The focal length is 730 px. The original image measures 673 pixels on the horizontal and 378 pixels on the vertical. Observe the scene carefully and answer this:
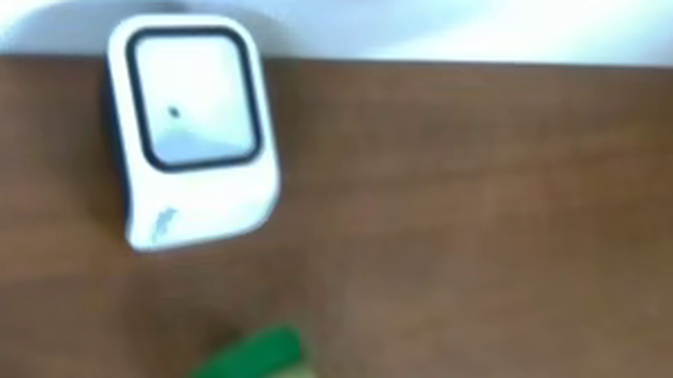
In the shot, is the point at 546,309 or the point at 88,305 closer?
the point at 88,305

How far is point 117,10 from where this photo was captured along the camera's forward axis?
48.2 centimetres

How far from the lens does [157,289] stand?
46.4cm

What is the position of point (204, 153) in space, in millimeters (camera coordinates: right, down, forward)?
(-75, -21, 444)

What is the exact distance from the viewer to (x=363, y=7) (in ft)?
1.776

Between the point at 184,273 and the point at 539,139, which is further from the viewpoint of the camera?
the point at 539,139

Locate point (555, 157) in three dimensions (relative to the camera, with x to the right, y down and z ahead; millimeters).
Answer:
(202, -29, 650)

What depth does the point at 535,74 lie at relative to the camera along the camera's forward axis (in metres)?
0.688

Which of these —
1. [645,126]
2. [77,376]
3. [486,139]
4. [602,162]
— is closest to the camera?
[77,376]

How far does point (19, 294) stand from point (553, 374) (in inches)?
14.72

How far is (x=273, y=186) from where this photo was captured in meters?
0.464

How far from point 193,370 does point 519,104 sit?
1.247ft

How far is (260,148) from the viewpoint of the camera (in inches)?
17.95

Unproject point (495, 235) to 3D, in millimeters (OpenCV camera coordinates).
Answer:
(131, 38, 584)

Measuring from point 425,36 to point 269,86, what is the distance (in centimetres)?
13.7

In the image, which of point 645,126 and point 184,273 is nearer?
point 184,273

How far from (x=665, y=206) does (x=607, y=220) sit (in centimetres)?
8.8

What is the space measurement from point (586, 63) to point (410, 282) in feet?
1.125

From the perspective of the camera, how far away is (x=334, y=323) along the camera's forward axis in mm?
498

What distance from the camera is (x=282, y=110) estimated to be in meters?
0.556

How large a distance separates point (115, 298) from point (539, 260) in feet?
1.085

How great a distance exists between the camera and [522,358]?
54.3 centimetres

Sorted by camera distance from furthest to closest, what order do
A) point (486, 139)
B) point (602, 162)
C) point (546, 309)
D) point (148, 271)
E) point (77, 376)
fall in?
point (602, 162) → point (486, 139) → point (546, 309) → point (148, 271) → point (77, 376)
